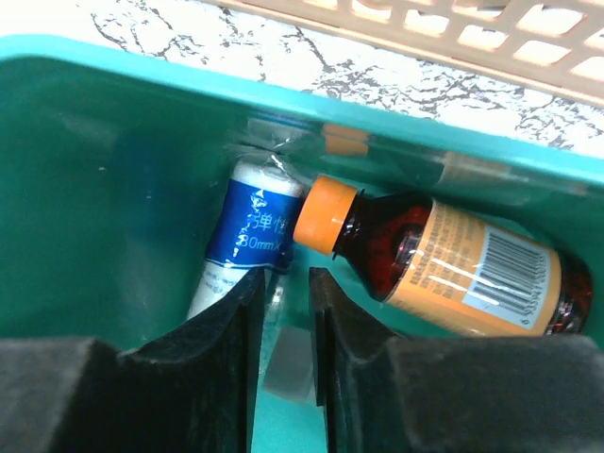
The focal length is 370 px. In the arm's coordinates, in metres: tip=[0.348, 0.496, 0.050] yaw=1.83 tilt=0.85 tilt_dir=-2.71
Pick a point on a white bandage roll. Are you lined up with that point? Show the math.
White bandage roll: at (250, 231)
Spot straight below the gripper: (291, 270)
Offset right in the picture ≈ -0.012 m
Offset up in the picture ≈ 0.018 m
Picture right, in the arm's axes = (cos(yaw), sin(yaw)) = (cos(1.83), sin(1.83)) = (-0.256, 0.967)
Picture up, in the arm's axes = (-sin(yaw), cos(yaw)) = (-0.967, -0.256)
Move = offset right × picture right + offset up × picture up = -0.012 × (-0.256, 0.967) + 0.018 × (-0.967, -0.256) = (-0.014, -0.016) m
New position = tip + move = (0.348, 0.496) + (-0.014, -0.016) = (0.334, 0.480) m
Length of the move = √((-0.014)² + (-0.016)²) = 0.021 m
Lined up (within 0.02 m)? 0.021 ≥ 0.02, so no
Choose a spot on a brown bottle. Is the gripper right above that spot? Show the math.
Brown bottle: at (453, 269)
Spot straight below the gripper: (291, 270)
Offset right in the picture ≈ 0.060 m
Offset up in the picture ≈ 0.007 m
Picture right, in the arm's axes = (cos(yaw), sin(yaw)) = (cos(1.83), sin(1.83)) = (-0.256, 0.967)
Picture up, in the arm's axes = (-sin(yaw), cos(yaw)) = (-0.967, -0.256)
Move = offset right × picture right + offset up × picture up = 0.060 × (-0.256, 0.967) + 0.007 × (-0.967, -0.256) = (-0.022, 0.056) m
New position = tip + move = (0.348, 0.496) + (-0.022, 0.056) = (0.326, 0.552) m
Length of the move = √((-0.022)² + 0.056²) = 0.060 m
Lined up (within 0.02 m)? 0.060 ≥ 0.02, so no
